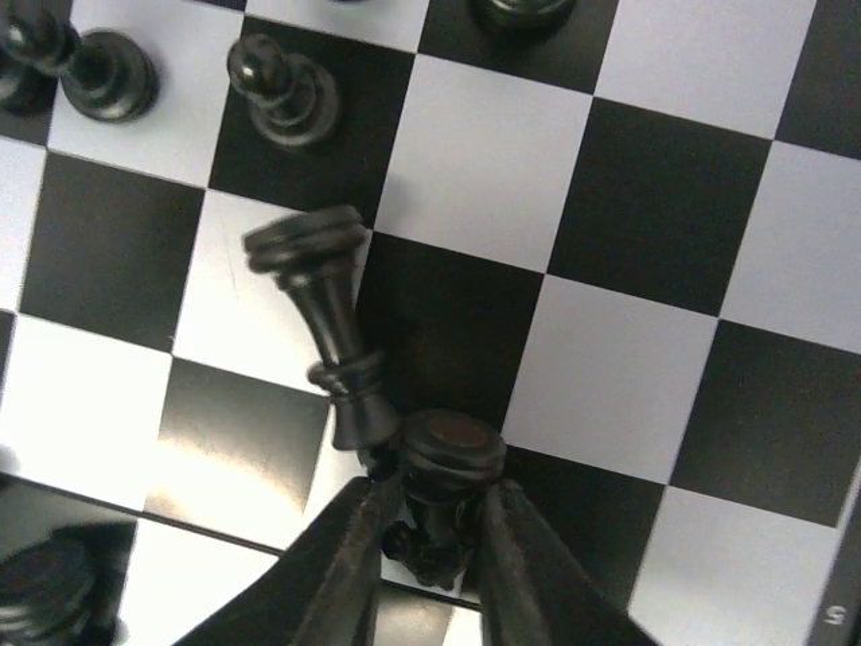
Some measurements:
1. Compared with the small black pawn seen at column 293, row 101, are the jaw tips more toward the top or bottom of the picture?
Bottom
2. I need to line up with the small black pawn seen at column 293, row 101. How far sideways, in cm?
2.4cm to the left
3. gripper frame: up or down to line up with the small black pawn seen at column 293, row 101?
Up
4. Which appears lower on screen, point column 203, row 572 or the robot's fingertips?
Point column 203, row 572
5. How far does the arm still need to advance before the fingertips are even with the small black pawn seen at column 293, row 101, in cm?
Approximately 2.1cm
